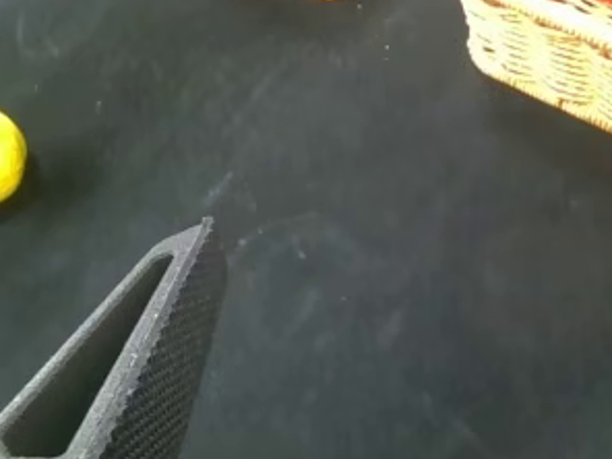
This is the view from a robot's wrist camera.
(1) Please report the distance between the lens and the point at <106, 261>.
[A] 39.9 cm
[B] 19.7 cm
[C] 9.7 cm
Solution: A
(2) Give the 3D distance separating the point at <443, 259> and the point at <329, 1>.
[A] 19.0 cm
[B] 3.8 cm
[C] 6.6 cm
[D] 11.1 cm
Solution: A
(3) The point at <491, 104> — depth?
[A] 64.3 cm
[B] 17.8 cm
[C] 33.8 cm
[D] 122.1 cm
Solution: C
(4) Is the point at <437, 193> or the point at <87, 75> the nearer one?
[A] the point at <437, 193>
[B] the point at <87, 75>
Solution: A
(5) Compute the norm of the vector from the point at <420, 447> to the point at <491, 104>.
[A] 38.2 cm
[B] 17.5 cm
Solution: B
